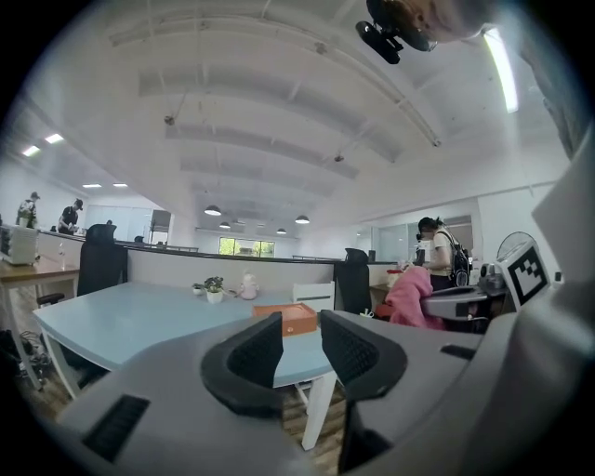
Prompt: How far from the camera would you say the spot at x=350, y=211 is (metres)?
Response: I'd estimate 4.29 m.

Prompt: Depth reading at the spot at x=301, y=191 (metres)?
Response: It's roughly 5.07 m from the lens.

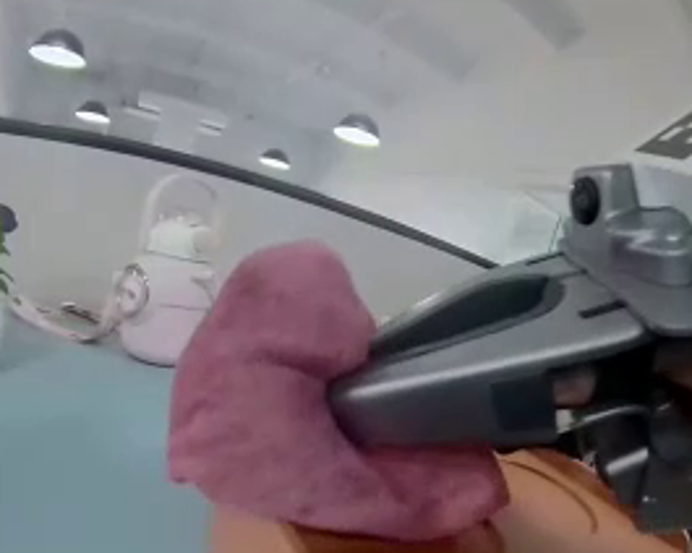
Prompt: How far from the camera would you say the spot at x=178, y=536 is (metres)?
Response: I'd estimate 0.17 m.

Prompt: Depth reading at the spot at x=539, y=181 (metres)?
Response: It's roughly 3.62 m from the lens.

